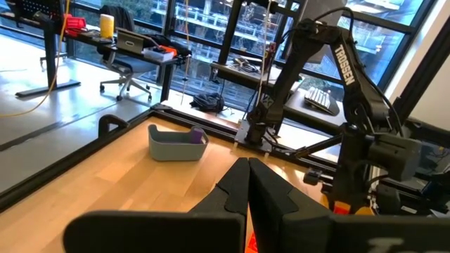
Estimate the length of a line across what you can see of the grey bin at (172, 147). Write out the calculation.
Real span ≈ 15.2 cm
Opposite edges: (149, 142), (208, 142)
Span in the image = 208 - 149 = 59 px
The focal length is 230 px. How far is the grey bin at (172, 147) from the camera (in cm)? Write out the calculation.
Depth = focal length * real span / span in the image = 230 * 15.2 / 59 = 59.3 cm
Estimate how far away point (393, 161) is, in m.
0.397
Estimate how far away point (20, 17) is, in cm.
194.3
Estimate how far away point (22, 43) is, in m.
3.676
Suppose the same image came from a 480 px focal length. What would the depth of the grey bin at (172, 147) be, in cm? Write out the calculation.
Depth = focal length * real span / span in the image = 480 * 15.2 / 59 = 123.7 cm
